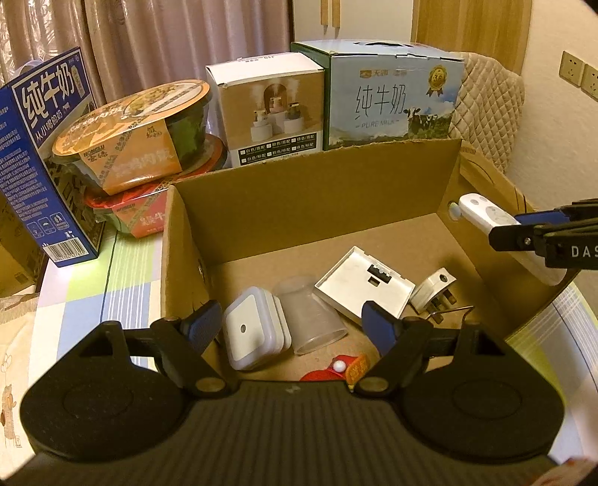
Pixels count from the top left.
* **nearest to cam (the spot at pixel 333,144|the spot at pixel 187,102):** The spot at pixel 187,102.
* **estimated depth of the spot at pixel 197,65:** 100.4 centimeters.
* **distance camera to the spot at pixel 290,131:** 34.4 centimeters.
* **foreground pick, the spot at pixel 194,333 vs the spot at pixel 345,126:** The spot at pixel 194,333.
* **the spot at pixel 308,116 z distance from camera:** 33.8 centimeters.
